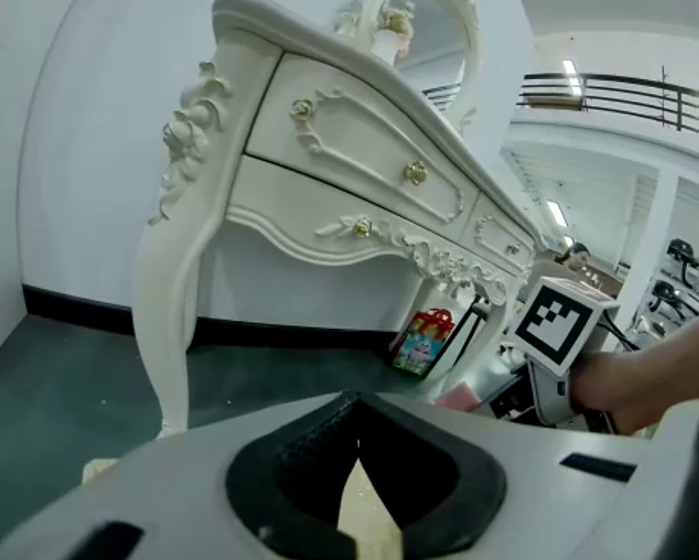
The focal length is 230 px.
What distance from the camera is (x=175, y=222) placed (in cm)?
19.9

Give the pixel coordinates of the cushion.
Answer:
(373, 548)

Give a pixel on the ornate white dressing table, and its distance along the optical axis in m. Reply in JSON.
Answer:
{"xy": [326, 151], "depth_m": 0.220}

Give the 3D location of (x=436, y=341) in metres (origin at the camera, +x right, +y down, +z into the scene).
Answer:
(0.374, 0.267, 0.934)

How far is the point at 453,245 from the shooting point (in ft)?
1.383

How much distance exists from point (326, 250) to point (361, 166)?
0.107 meters

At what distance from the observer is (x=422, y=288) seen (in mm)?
1014

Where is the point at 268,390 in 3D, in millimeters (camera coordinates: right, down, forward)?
(-251, 342, 652)

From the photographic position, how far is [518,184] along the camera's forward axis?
3603mm

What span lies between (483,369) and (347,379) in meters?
1.083

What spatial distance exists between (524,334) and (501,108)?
4.142 feet

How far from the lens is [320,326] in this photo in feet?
2.987

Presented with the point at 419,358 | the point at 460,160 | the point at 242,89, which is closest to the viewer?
the point at 242,89

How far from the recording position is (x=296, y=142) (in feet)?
0.695

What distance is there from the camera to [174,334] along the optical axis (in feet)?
0.785

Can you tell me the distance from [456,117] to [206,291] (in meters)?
1.078

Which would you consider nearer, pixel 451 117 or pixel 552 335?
pixel 552 335

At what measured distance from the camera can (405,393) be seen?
2.884 ft

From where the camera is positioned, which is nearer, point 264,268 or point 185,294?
point 185,294
